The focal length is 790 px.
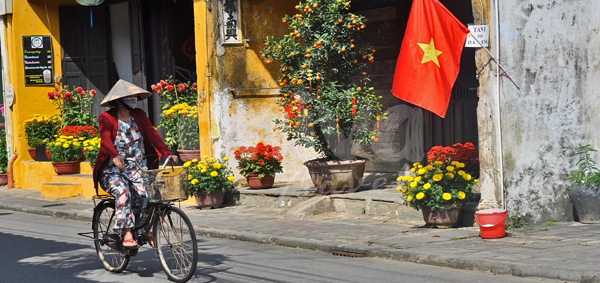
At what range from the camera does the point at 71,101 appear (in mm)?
18719

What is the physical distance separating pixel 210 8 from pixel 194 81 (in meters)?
4.17

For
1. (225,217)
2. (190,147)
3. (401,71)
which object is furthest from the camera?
(190,147)

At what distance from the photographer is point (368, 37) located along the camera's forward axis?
1461cm

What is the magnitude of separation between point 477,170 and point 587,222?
5.58 feet

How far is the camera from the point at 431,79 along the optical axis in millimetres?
10180

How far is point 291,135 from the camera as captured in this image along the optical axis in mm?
12570

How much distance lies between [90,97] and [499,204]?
11782 millimetres

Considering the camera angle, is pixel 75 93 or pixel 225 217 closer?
pixel 225 217

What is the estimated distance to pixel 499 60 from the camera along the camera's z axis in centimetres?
983

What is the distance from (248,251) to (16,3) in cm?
1202

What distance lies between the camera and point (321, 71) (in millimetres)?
12398

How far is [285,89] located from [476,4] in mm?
4204

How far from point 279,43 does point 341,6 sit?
122cm

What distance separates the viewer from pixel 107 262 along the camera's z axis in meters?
8.34

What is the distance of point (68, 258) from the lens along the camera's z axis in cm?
919

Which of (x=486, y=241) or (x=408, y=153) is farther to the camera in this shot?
(x=408, y=153)

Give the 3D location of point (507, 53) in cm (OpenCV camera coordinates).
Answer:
(258, -110, 984)

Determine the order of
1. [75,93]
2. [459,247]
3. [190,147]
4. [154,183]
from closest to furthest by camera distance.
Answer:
[154,183], [459,247], [190,147], [75,93]

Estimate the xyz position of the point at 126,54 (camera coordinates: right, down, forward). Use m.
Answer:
(-4.32, -2.18, 19.70)

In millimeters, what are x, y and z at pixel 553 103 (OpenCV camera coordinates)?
(3172, -473, 9891)

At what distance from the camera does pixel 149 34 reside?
61.0ft

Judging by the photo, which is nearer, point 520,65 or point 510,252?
point 510,252
